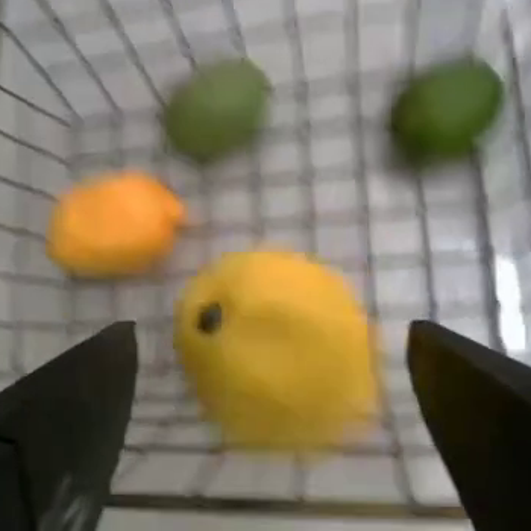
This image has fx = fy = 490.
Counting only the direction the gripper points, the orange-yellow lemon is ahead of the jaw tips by 12 centimeters.
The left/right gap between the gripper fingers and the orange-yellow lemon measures 6 centimeters left.
